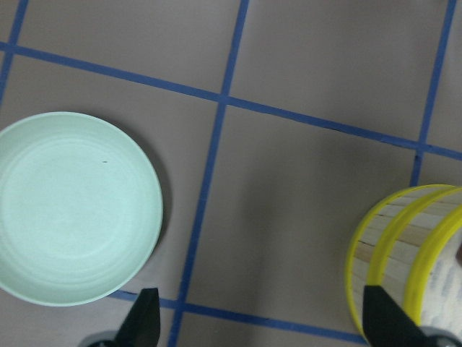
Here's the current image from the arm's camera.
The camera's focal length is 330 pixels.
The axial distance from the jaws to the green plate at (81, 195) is 0.22 m.
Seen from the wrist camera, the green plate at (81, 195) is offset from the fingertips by 0.19 m to the left.
